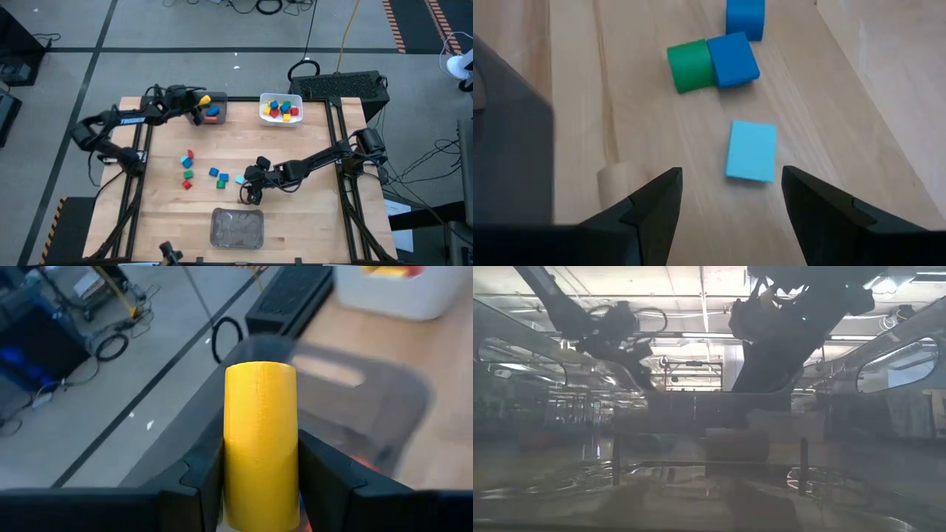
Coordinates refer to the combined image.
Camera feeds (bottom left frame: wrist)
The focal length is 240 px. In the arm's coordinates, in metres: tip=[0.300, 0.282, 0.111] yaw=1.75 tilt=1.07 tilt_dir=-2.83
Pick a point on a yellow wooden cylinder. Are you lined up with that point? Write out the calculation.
Yellow wooden cylinder: pixel (260, 443)
Going straight down, the gripper lands at: (260, 443)
Offset right in the picture ≈ 0.003 m
Offset up in the picture ≈ -0.014 m
Picture right, in the arm's axes = (cos(yaw), sin(yaw)) = (cos(1.75), sin(1.75)) = (-0.178, 0.984)
Picture up, in the arm's axes = (-sin(yaw), cos(yaw)) = (-0.984, -0.178)
Move = offset right * picture right + offset up * picture up = 0.003 * (-0.178, 0.984) + (-0.014) * (-0.984, -0.178) = (0.013, 0.005) m
New position = tip + move = (0.300, 0.282) + (0.013, 0.005) = (0.313, 0.287) m
Distance to move = sqrt(0.013^2 + 0.005^2) = 0.014 m
Lined up (within 0.02 m)? 0.014 < 0.02, so yes
